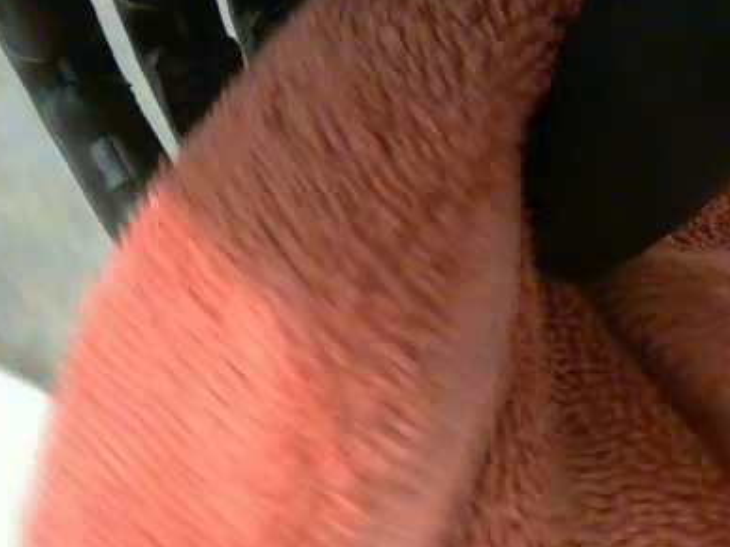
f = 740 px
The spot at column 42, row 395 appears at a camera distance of 50.9 centimeters.
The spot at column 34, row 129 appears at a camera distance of 48.6 centimeters.
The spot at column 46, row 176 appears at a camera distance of 49.5 centimeters.
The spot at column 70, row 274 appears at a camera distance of 51.3 centimeters.
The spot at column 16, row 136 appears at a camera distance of 48.4 centimeters.
